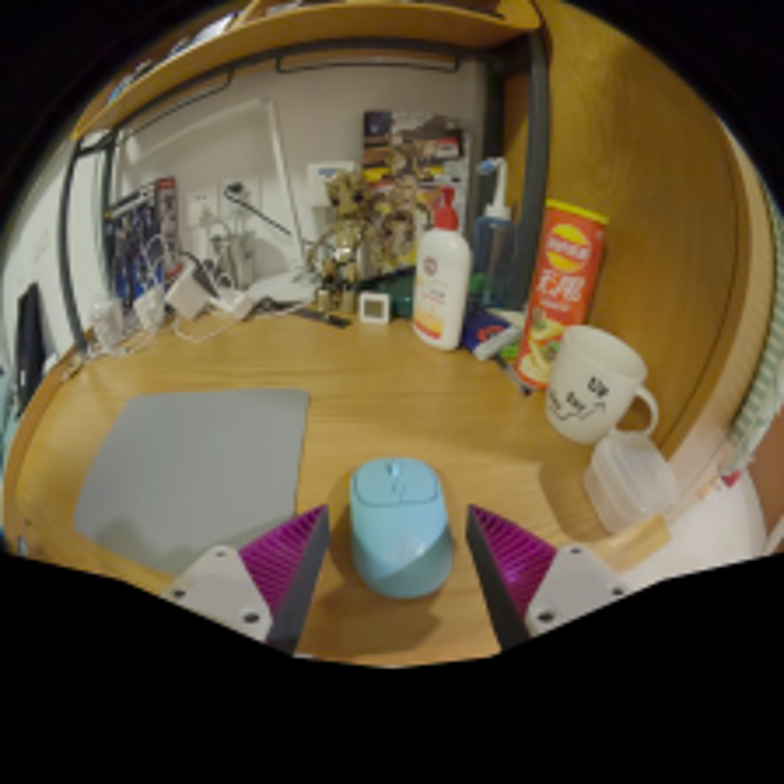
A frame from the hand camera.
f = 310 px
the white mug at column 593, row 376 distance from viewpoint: 8.6 inches
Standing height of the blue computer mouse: 1.4 inches
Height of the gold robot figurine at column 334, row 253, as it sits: 8.2 inches
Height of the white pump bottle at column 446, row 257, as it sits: 6.5 inches
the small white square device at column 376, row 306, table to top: 1.7 inches
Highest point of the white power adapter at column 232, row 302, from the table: 1.6 inches
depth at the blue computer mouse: 7.1 inches
